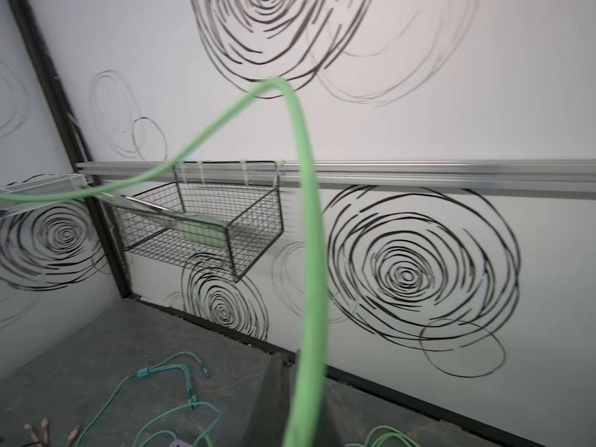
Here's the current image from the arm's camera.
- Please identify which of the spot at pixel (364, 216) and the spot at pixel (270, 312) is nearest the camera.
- the spot at pixel (364, 216)
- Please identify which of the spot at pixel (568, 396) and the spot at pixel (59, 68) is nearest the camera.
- the spot at pixel (568, 396)
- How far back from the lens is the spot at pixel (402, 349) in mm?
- 497 millimeters
